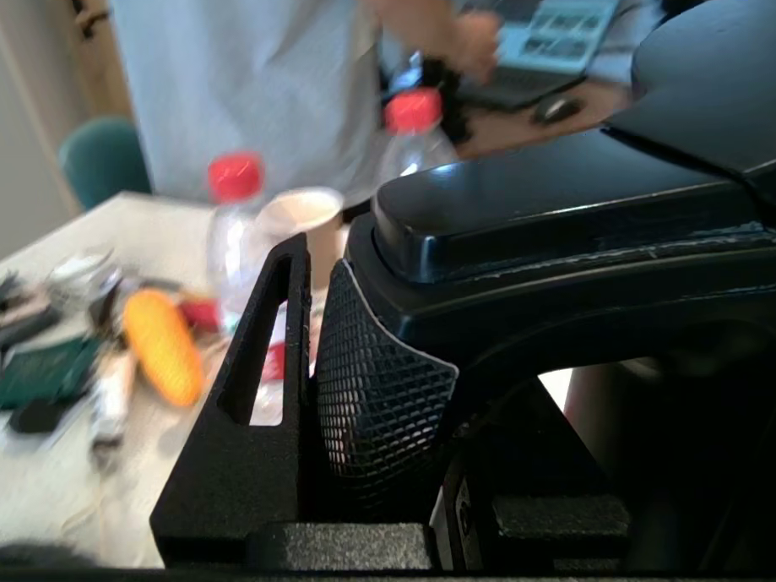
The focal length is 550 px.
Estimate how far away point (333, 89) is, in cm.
73.2
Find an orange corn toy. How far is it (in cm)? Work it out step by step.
Position in the image: (156, 327)
Opposite edges: (139, 360), (191, 334)
Apparent size = √((191 − 139)² + (360 − 334)²) = 58 px
Physical size ≈ 5.0 cm
Distance from the camera = focal length × physical size / apparent size = 550 × 5.0 / 58 = 47.4 cm
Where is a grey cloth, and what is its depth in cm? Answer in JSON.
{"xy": [246, 44], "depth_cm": 71.1}
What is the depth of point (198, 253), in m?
0.69
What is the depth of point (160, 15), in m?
0.73
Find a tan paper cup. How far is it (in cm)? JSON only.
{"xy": [302, 211], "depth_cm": 54.2}
